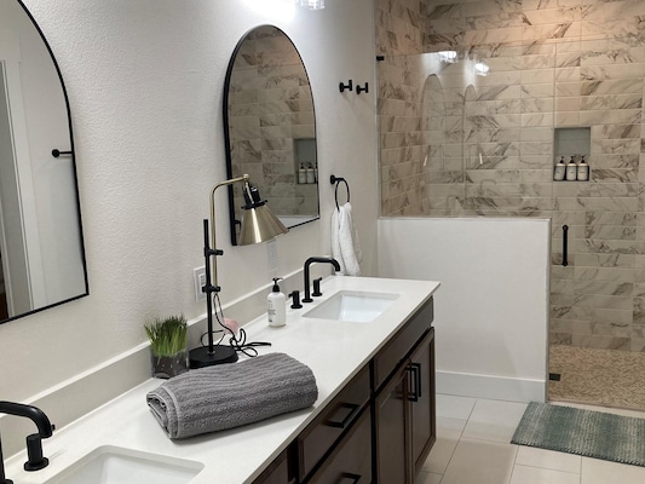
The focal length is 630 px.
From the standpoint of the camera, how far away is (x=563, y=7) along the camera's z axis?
4.26 m

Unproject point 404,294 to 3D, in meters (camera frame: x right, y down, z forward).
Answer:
(0.34, 0.21, 2.56)

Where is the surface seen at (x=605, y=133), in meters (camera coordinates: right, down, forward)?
(1.60, -0.61, 3.49)

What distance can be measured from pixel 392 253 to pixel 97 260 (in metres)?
2.29

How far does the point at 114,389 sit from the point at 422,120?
2.54m

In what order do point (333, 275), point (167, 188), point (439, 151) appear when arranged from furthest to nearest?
point (439, 151)
point (333, 275)
point (167, 188)

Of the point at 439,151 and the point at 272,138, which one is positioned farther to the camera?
the point at 439,151

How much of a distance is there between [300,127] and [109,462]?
172 cm

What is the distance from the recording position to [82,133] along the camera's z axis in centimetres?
159

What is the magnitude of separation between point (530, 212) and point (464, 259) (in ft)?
1.50

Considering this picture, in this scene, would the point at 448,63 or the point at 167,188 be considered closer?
the point at 167,188

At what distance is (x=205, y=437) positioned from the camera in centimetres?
142

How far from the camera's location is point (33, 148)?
4.76 ft

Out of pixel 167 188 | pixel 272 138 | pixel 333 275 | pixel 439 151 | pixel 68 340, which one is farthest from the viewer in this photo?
pixel 439 151

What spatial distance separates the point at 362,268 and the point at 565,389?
1.40 metres

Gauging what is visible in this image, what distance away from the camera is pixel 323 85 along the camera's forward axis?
2.99 meters

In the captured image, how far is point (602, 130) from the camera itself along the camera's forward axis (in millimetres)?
3488

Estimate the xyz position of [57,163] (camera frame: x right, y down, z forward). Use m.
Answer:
(-0.63, -0.19, 1.51)

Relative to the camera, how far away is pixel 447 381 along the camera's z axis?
145 inches

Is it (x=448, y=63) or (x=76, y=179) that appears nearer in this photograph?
(x=76, y=179)

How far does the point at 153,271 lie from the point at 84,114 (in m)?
0.49

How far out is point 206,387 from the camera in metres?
1.46

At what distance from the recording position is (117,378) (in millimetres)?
1701
